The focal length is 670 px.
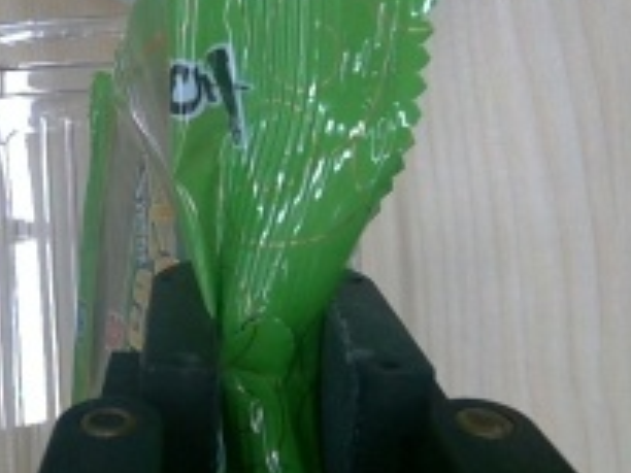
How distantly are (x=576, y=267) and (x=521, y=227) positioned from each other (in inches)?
1.05

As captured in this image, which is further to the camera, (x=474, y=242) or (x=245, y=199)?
(x=474, y=242)

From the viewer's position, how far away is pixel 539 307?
0.929ft

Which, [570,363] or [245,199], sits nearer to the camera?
[245,199]

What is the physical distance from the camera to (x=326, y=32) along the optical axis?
2.81 inches

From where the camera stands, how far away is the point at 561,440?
11.13 inches

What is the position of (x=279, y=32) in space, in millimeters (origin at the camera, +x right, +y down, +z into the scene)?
(-4, -21, 72)

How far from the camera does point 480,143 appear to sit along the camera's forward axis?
0.926 feet

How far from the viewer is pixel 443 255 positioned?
28.0cm

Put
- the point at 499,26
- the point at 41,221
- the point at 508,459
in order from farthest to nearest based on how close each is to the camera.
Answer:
1. the point at 499,26
2. the point at 41,221
3. the point at 508,459

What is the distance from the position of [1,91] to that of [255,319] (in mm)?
235

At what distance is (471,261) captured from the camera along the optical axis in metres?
0.281

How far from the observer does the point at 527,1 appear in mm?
285

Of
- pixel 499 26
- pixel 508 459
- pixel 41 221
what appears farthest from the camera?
pixel 499 26

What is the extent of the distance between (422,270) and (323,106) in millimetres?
213

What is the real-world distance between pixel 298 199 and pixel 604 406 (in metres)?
0.252

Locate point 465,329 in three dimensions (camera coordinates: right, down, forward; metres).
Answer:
(0.058, 0.037, 0.280)

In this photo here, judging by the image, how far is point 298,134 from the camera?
0.234 ft

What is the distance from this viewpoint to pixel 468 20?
0.283m

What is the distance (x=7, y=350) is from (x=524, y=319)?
0.688ft

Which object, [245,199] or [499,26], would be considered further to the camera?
[499,26]

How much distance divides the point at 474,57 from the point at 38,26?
175 millimetres

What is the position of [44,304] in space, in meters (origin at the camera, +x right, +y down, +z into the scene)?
(-0.111, 0.028, 0.263)
